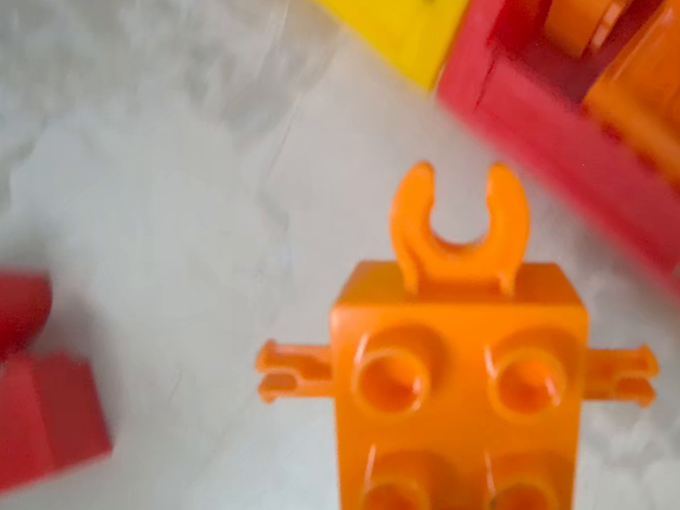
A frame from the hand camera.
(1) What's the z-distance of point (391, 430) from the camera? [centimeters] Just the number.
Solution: 6.6
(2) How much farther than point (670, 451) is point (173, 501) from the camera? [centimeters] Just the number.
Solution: 4.6
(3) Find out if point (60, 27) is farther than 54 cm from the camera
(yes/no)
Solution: No
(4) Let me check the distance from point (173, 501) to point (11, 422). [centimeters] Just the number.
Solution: 6.3
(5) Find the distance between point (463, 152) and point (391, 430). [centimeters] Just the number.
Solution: 17.1
